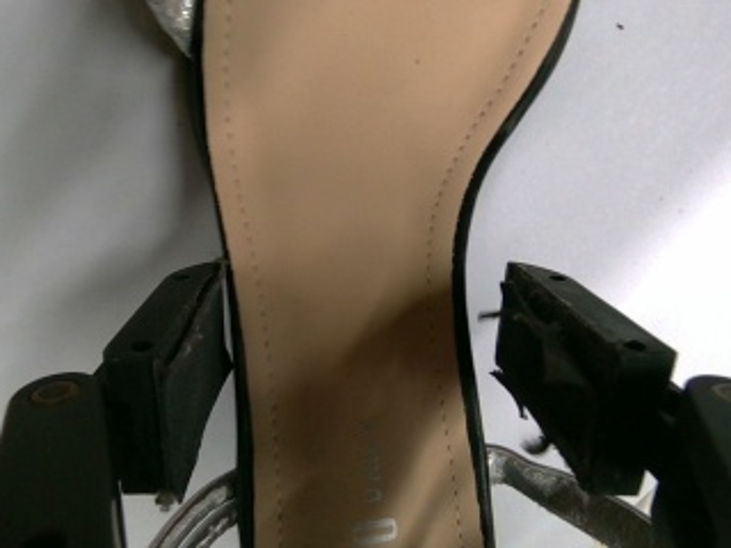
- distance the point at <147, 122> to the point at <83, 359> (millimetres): 64
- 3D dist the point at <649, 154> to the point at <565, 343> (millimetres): 83
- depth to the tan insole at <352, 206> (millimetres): 104
